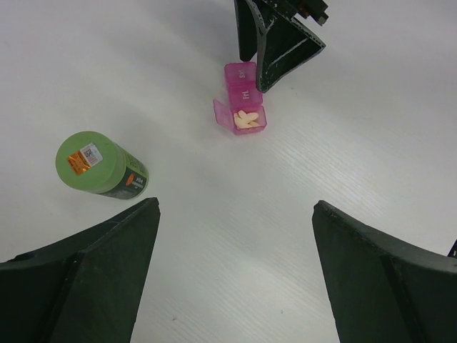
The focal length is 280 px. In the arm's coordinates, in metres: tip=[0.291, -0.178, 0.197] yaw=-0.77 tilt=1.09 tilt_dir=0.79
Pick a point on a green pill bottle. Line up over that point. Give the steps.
Green pill bottle: pixel (93, 164)
Going straight down, the gripper lands at: (233, 222)
Error right in the picture: about -0.113 m
Error up in the picture: about 0.042 m
Picture right, in the arm's axes = (cos(yaw), sin(yaw)) = (cos(-0.77), sin(-0.77)) = (0.718, -0.696)
Picture up, in the arm's axes = (-sin(yaw), cos(yaw)) = (0.696, 0.718)
Move = error right * picture right + error up * picture up = -0.113 * (0.718, -0.696) + 0.042 * (0.696, 0.718) = (-0.052, 0.109) m
Goal = tip + move = (0.291, -0.178) + (-0.052, 0.109) = (0.239, -0.069) m
Length of the move = sqrt((-0.052)^2 + 0.109^2) = 0.121 m
Lined up before moving (within 0.02 m)? 0.121 >= 0.02, so no
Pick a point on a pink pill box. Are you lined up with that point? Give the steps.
Pink pill box: pixel (245, 98)
Going straight down, the gripper lands at: (233, 222)
Error right in the picture: about 0.015 m
Error up in the picture: about 0.143 m
Picture right, in the arm's axes = (cos(yaw), sin(yaw)) = (cos(-0.77), sin(-0.77)) = (0.718, -0.696)
Picture up, in the arm's axes = (-sin(yaw), cos(yaw)) = (0.696, 0.718)
Move = error right * picture right + error up * picture up = 0.015 * (0.718, -0.696) + 0.143 * (0.696, 0.718) = (0.110, 0.092) m
Goal = tip + move = (0.291, -0.178) + (0.110, 0.092) = (0.401, -0.086) m
Length of the move = sqrt(0.110^2 + 0.092^2) = 0.143 m
Lined up (within 0.02 m)? 0.143 >= 0.02, so no
